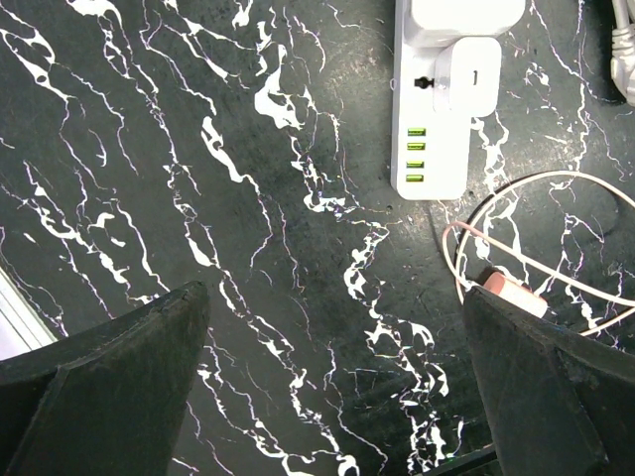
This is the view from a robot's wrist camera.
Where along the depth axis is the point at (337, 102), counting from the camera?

Approx. 312 mm.

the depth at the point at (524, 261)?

Approx. 339 mm.

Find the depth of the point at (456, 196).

Approx. 296 mm.

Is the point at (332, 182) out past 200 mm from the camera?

Yep.

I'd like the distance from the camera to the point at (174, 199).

Approx. 336 mm.

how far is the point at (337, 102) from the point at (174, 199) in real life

Approx. 145 mm.

